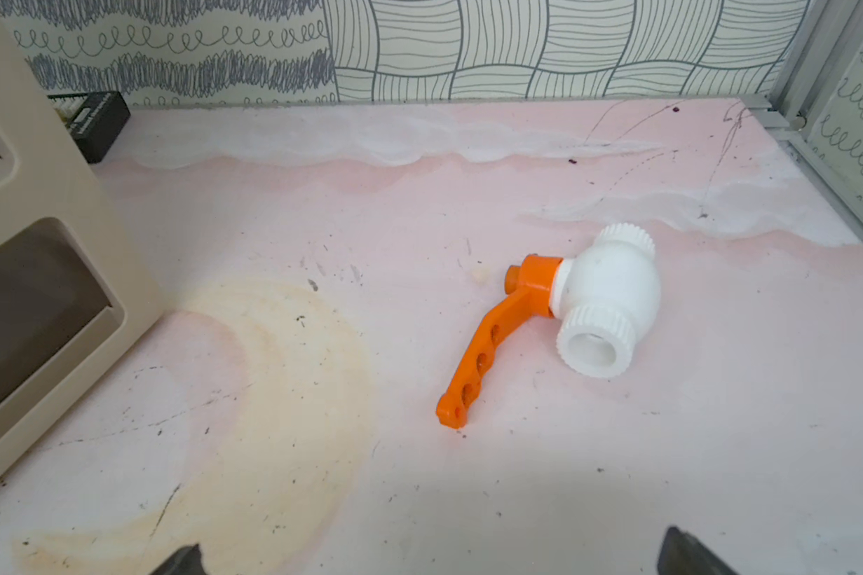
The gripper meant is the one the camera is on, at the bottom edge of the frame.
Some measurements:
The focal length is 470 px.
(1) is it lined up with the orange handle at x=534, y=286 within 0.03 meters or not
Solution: Nope
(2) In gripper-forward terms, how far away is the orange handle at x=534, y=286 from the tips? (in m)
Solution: 0.14 meters
